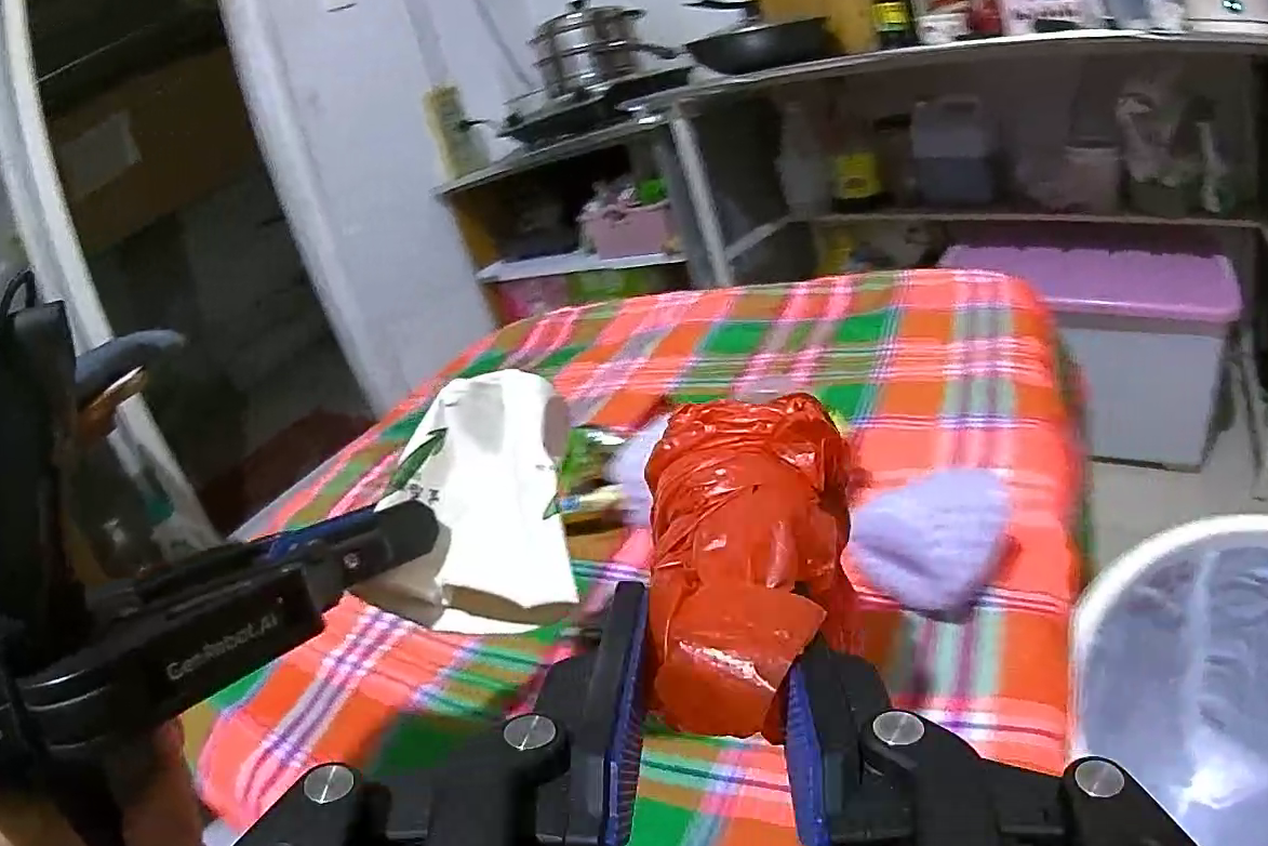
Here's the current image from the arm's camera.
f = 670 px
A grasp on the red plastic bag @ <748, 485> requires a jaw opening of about 3.7 centimeters.
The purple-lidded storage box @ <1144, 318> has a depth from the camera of 83.4 centimeters.
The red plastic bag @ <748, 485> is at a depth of 13.7 centimeters.
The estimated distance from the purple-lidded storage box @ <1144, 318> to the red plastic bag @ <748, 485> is 97.4 centimeters.
